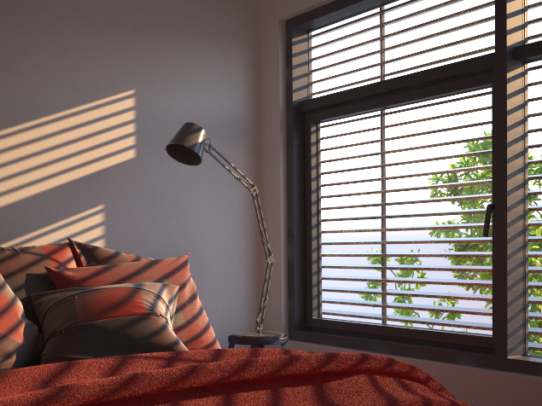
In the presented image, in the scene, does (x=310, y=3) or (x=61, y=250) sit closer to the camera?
(x=61, y=250)

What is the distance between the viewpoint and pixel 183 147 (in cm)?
389

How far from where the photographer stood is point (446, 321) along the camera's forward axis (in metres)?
3.80

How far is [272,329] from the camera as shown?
15.2 feet

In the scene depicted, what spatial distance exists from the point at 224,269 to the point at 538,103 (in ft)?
6.58

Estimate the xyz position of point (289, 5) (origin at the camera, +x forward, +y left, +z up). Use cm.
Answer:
(458, -11, 116)

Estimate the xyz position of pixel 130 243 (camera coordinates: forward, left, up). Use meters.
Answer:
(4.16, 0.78, -0.22)

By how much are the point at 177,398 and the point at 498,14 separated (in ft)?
7.73

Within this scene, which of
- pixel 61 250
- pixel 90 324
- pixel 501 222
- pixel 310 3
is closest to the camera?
pixel 90 324

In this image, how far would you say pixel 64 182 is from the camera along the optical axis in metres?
3.95

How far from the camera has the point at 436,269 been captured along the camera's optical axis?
12.7 ft

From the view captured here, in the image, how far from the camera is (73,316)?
299 cm

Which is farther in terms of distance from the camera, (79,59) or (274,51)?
(274,51)

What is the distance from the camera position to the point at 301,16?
15.0 feet

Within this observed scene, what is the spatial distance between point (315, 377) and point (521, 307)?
143 cm

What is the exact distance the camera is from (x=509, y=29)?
3479 mm

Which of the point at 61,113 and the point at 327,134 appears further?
the point at 327,134

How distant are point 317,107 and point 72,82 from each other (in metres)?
1.42

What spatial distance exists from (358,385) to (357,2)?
2.49m

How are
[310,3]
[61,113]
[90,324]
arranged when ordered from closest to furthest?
1. [90,324]
2. [61,113]
3. [310,3]

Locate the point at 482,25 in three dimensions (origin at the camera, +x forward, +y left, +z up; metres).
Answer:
(3.72, -1.00, 0.84)

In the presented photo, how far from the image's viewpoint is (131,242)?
4173mm

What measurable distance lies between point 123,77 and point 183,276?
1.26 meters
